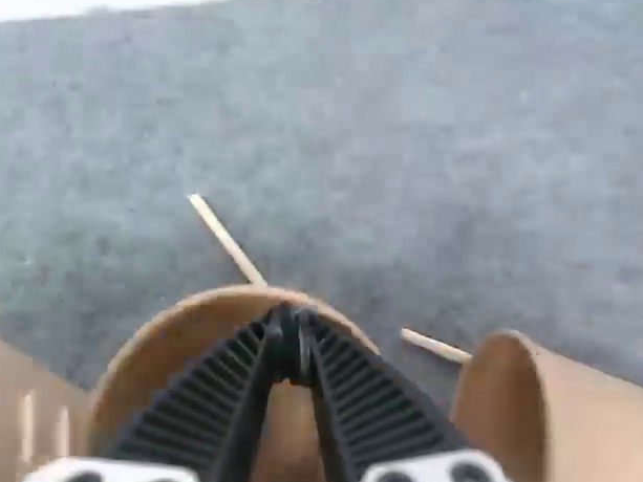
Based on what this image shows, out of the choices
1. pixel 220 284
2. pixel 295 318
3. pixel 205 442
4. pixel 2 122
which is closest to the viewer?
pixel 205 442

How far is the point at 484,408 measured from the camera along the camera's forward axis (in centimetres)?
17.9

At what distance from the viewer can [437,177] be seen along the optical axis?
0.812 ft

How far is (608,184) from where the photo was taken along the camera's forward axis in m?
0.246

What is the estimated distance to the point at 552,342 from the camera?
0.209m

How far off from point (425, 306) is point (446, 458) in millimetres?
142

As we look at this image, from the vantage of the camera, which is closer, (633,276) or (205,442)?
(205,442)

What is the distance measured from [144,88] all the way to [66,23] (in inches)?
3.30

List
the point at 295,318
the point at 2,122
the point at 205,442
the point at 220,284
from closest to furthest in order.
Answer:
the point at 205,442, the point at 295,318, the point at 220,284, the point at 2,122

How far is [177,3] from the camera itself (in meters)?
0.309

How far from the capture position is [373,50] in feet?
0.945

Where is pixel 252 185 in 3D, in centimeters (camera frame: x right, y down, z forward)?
(-3.6, -2.9, 24.5)

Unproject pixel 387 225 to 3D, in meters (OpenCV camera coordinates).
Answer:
(0.033, -0.008, 0.235)

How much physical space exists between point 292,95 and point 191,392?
0.211m

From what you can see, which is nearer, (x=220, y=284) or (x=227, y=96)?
(x=220, y=284)

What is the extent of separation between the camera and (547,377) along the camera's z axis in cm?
13.1

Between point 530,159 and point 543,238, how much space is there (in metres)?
0.046

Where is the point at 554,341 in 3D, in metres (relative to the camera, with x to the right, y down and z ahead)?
(0.101, 0.043, 0.210)

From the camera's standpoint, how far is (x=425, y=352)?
8.16 inches

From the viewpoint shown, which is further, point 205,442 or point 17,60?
point 17,60

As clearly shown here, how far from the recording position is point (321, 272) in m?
0.223

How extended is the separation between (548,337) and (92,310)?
0.663ft

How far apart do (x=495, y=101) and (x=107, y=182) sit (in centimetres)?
21.7
